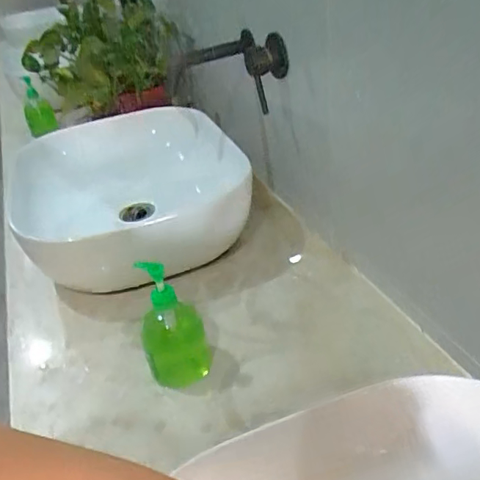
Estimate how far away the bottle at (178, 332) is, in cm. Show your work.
Edge pixels: (151, 261), (187, 386)
Actual size ≈ 16.0 cm
Apparent size = √((187 - 151)² + (386 - 261)²) = 130 px
Focal length ≈ 510 px
Distance = focal length × actual size / apparent size = 510 × 16.0 / 130 = 62.8 cm
